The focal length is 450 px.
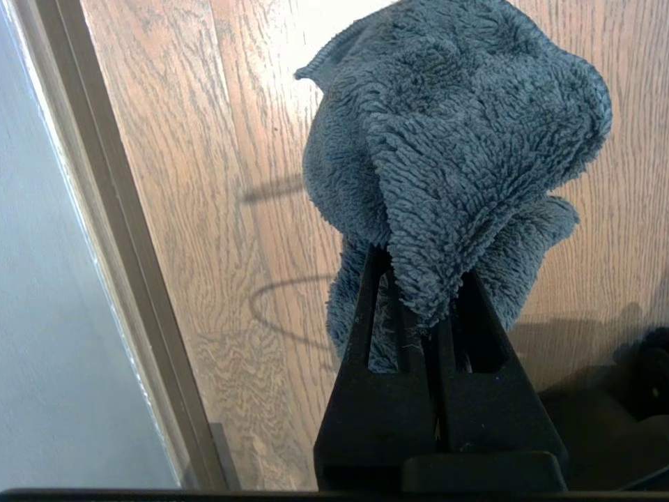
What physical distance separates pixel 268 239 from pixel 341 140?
1.345ft

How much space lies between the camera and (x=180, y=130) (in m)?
0.47

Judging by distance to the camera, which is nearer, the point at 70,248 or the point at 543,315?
the point at 70,248

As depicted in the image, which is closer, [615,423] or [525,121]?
[525,121]

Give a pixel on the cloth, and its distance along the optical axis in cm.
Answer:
(452, 139), 9.5 cm

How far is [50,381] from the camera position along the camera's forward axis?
0.40m

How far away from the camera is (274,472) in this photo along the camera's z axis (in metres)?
0.65

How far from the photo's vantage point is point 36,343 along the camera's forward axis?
39.0cm

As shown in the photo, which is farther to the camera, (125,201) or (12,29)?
(125,201)

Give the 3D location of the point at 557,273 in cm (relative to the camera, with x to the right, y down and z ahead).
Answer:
(25.4, 2.6, 49.3)

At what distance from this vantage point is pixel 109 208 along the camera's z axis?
454mm

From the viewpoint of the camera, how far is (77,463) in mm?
426

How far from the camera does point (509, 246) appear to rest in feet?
0.39

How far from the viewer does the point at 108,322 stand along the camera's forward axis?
46.6cm

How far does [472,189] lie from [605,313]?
0.51m

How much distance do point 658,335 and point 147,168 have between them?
59.0cm

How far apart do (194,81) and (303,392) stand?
38.6 centimetres

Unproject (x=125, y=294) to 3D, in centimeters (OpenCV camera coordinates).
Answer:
(-21.0, 4.4, 47.7)
